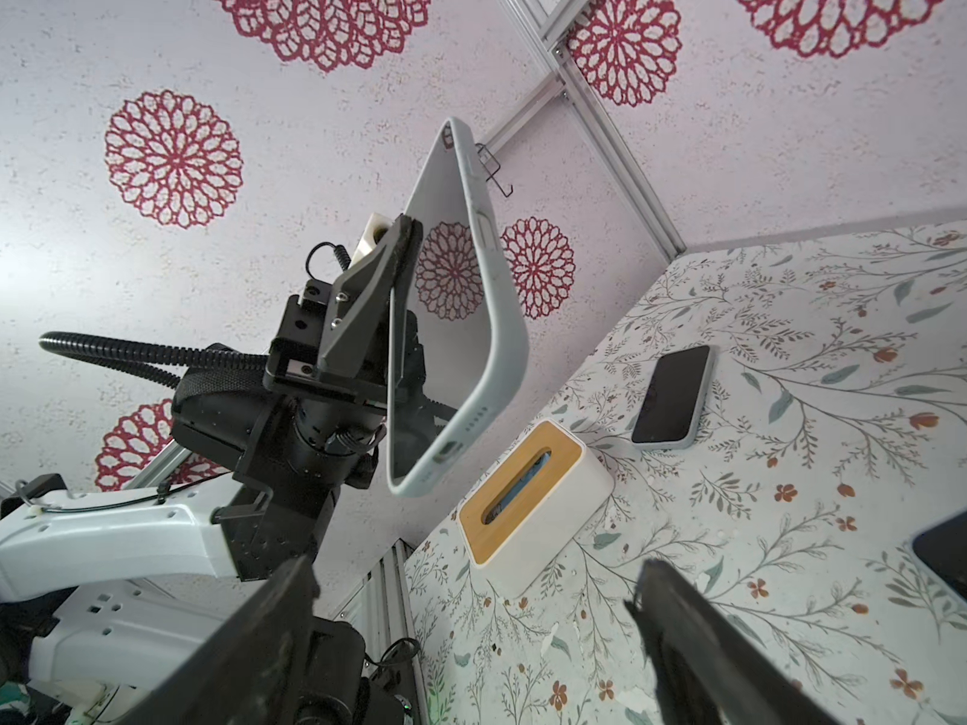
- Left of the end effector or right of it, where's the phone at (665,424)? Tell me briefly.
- To reach the phone at (665,424), the hand has to go right.
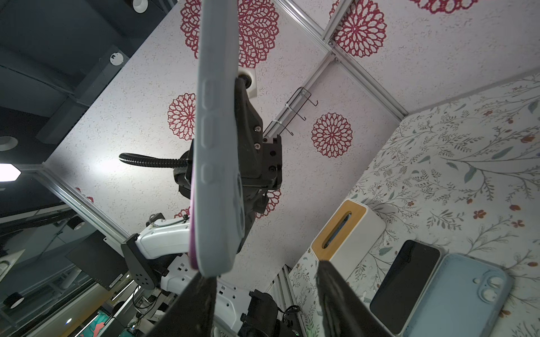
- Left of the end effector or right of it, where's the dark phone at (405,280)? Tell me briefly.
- To reach the dark phone at (405,280), the hand has to go right.
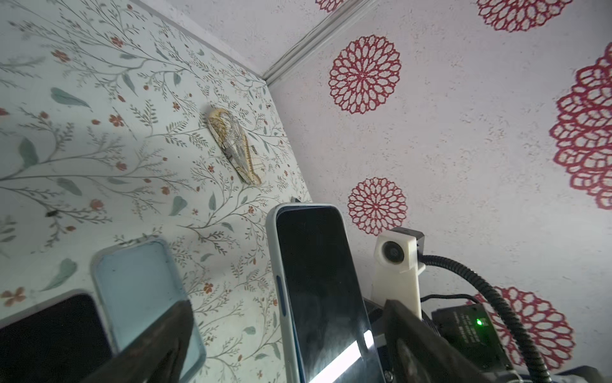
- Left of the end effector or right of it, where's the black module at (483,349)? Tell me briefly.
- To reach the black module at (483,349), the hand has to go right.
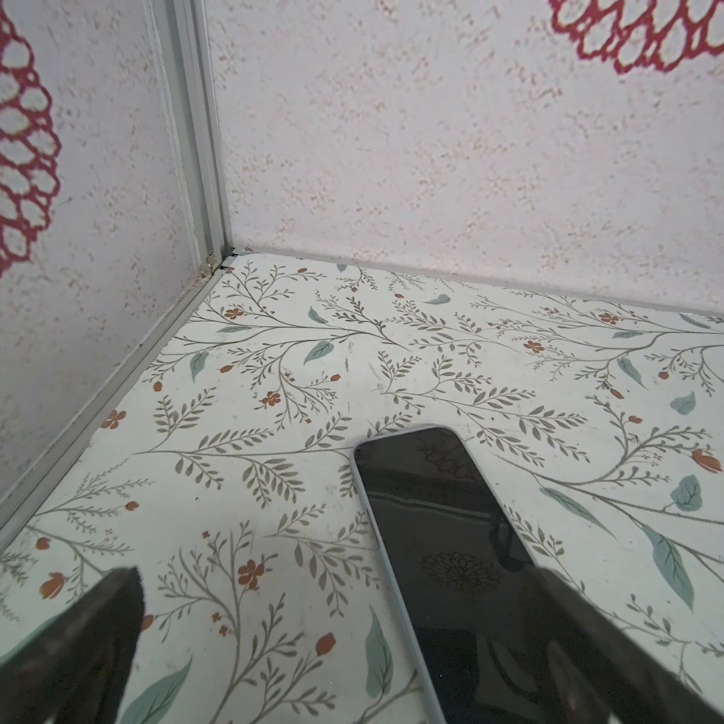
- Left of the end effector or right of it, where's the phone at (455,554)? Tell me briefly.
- To reach the phone at (455,554), the hand has to go right.
